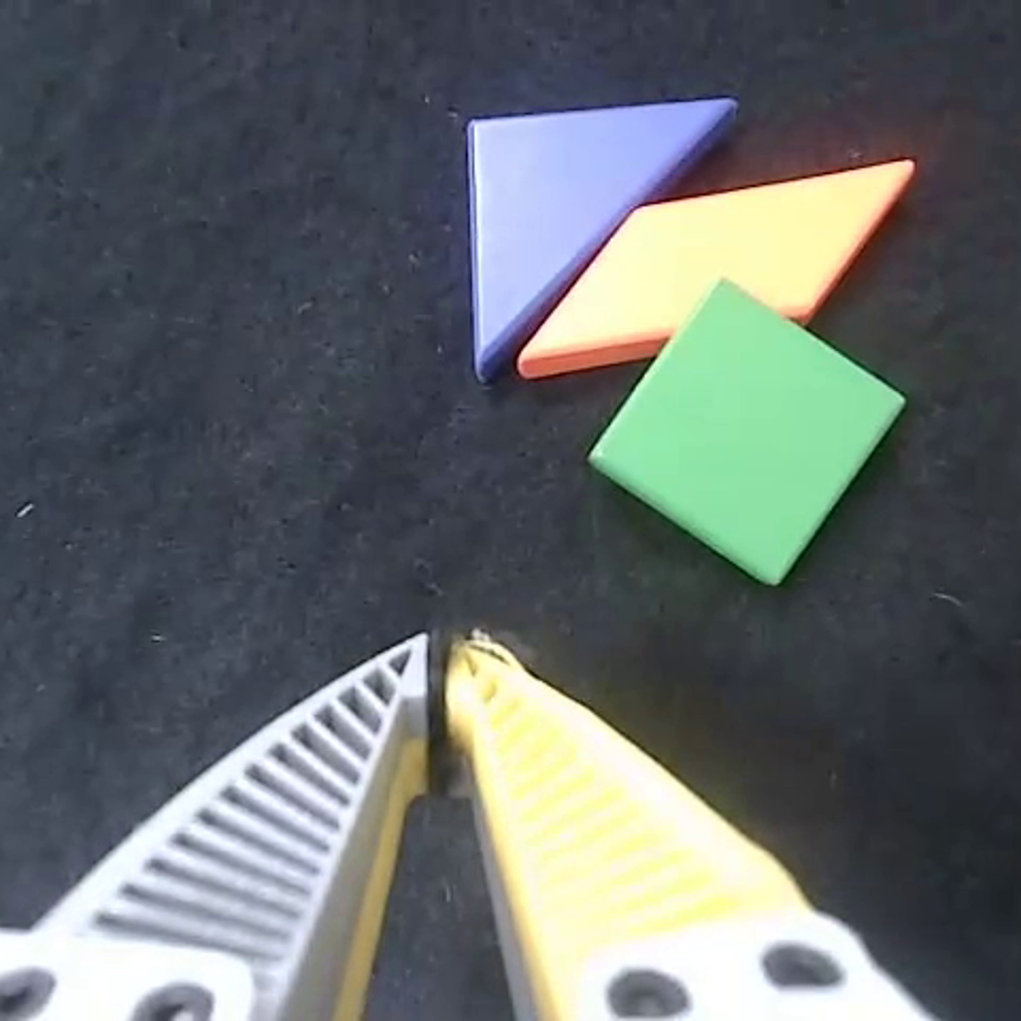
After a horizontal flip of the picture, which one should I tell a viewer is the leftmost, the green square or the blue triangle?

The green square

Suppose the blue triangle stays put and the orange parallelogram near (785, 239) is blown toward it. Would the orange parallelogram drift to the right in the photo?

No

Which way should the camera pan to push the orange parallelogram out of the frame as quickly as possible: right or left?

Left

